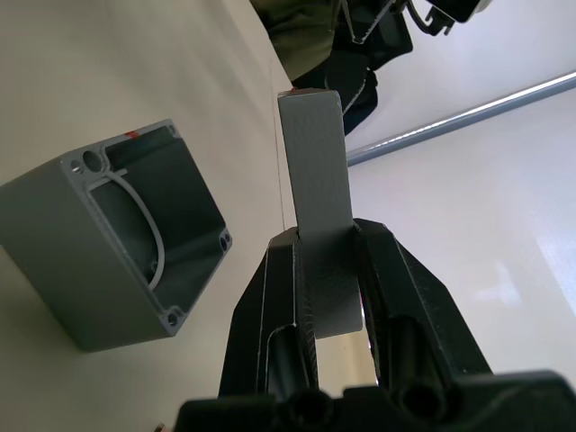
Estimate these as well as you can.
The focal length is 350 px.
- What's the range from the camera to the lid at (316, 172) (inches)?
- 3.6 inches.
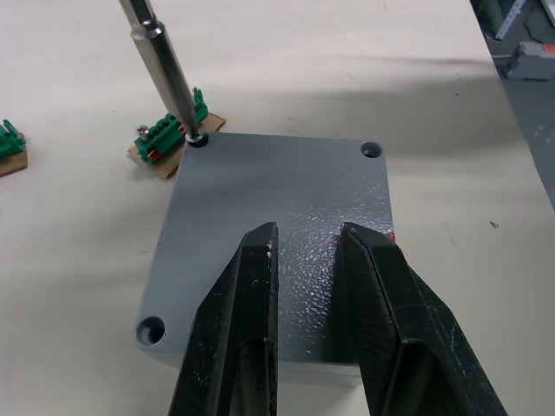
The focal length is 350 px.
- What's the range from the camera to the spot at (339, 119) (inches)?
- 8.5 inches.
